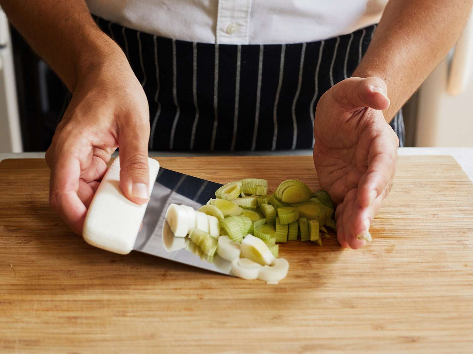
Operator: I need to know: is the green leek slice at (293, 191) over 400 millimeters from the camera?
Options: Yes | No
Robot: Yes
Operator: Kindly provide the distance between point (54, 257) and the green leek slice at (293, 191).
Options: 122 millimeters | 225 millimeters
Robot: 225 millimeters
Operator: Looking at this photo, what's the depth of the white leek slice at (256, 250)?
Options: 431 millimeters | 631 millimeters | 201 millimeters | 294 millimeters
Robot: 631 millimeters
